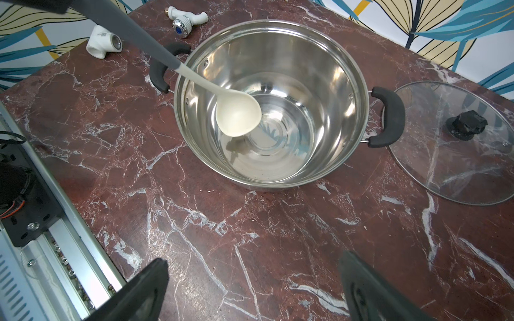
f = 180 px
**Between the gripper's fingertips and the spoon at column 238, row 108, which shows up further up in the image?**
In the image, the spoon at column 238, row 108 appears further up.

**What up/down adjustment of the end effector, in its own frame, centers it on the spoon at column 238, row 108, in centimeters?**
Shift 2.2 centimeters up.

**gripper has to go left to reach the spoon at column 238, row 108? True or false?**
true

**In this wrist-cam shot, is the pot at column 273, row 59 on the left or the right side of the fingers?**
I'm going with right.

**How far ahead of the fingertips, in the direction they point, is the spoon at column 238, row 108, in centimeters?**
23.9 centimeters along the approach axis.

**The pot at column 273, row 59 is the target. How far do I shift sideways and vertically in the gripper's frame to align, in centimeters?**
The gripper should go 3.6 centimeters right and 9.0 centimeters up.

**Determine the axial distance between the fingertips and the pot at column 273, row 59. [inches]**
Approximately 11.9 inches.

